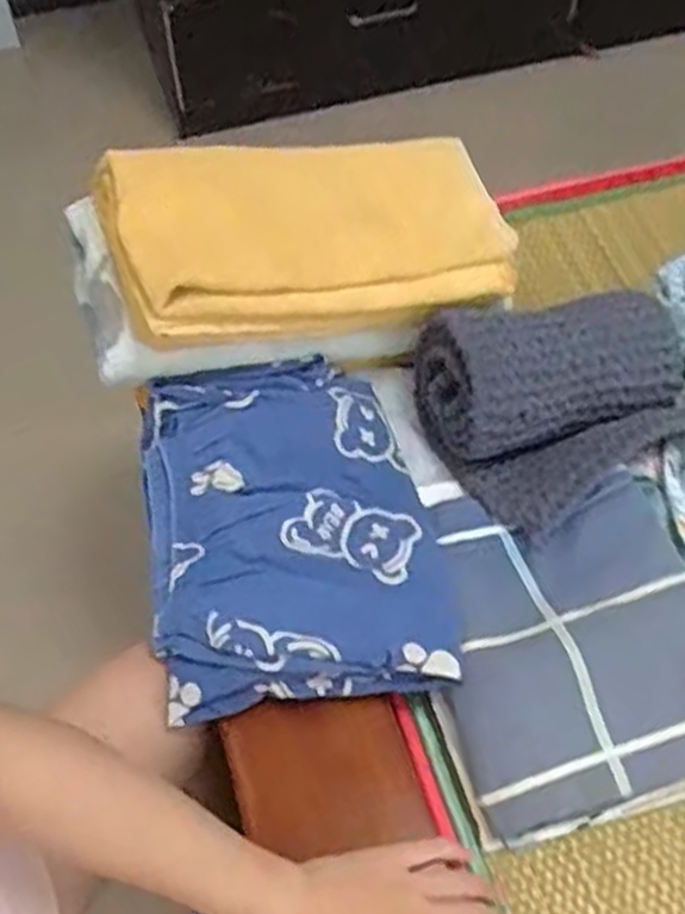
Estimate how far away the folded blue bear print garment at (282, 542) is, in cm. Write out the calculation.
Edge pixels: (301, 362), (301, 701)
Actual size ≈ 25.2 cm
Size in the image = 701 - 362 = 339 px
Focal length ≈ 860 px
Depth = focal length · actual size / size in the image = 860 · 25.2 / 339 = 63.9 cm
